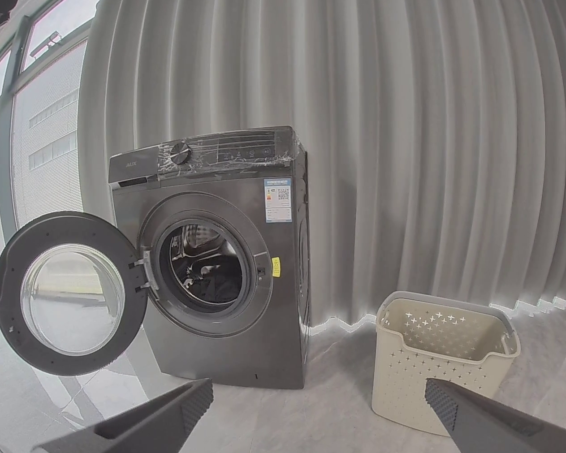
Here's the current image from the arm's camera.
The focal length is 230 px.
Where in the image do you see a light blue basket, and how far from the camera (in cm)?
No light blue basket in view, so I can't say.
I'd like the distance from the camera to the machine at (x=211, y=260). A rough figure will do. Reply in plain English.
86 centimeters, roughly.
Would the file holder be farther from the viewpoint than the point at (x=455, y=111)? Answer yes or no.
I can't spot any file holder.
